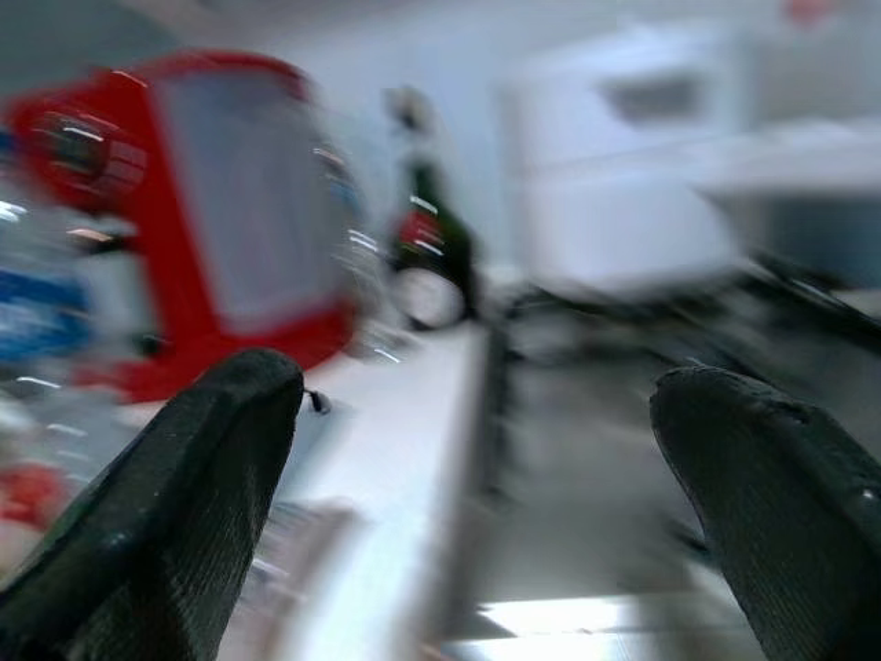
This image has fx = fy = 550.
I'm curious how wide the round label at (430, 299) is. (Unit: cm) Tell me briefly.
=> To grasp the round label at (430, 299), the gripper must open about 7.2 cm.
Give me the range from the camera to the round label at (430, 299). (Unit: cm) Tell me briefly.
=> In camera coordinates, the round label at (430, 299) has a depth of 53.7 cm.
